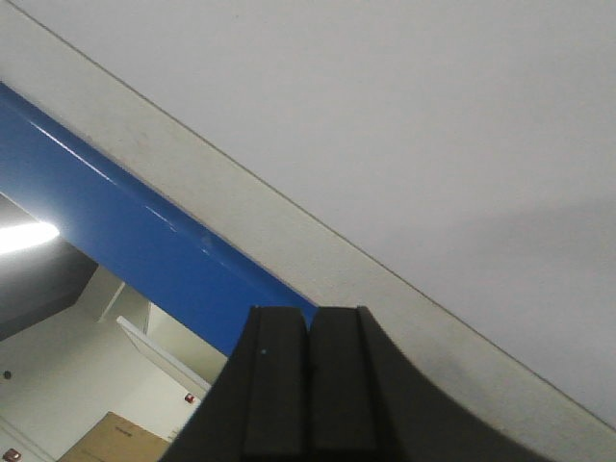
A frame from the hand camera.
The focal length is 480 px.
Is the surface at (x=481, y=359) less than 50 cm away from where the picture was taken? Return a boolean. true
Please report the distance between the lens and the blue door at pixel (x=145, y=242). 23.7 cm
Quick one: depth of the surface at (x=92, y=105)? 24.6 cm
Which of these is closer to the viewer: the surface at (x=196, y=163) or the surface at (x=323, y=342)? the surface at (x=323, y=342)
